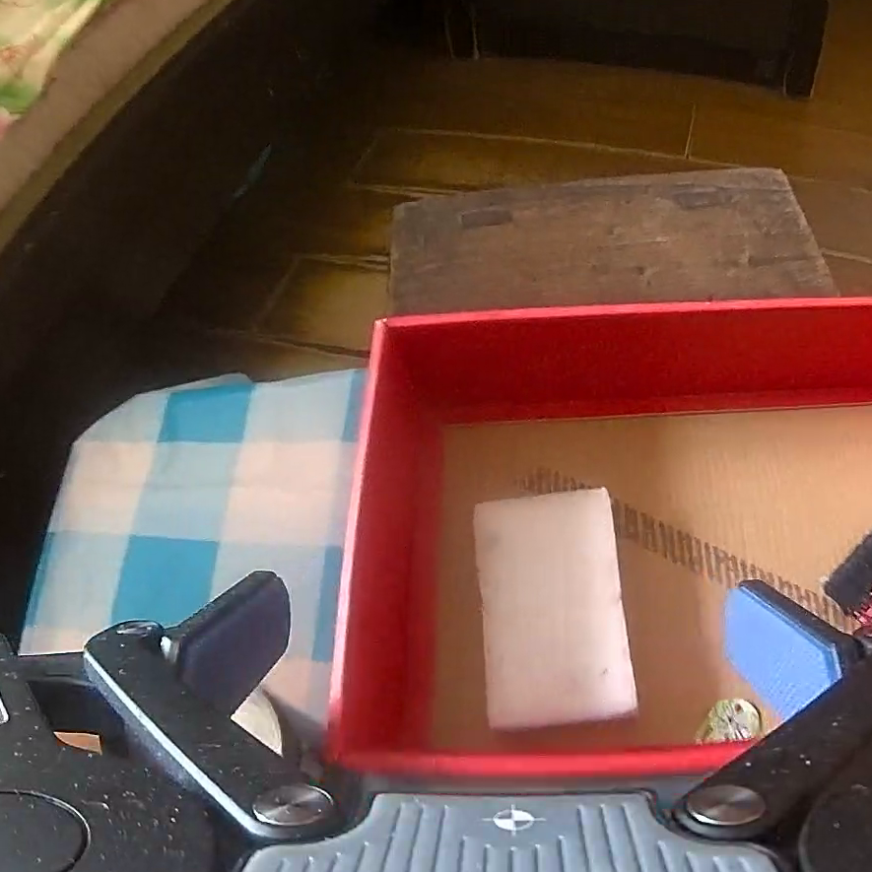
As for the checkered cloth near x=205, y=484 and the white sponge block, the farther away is the checkered cloth.
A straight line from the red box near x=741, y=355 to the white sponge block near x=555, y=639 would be 15.0 cm long.
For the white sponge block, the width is 5.6 cm.
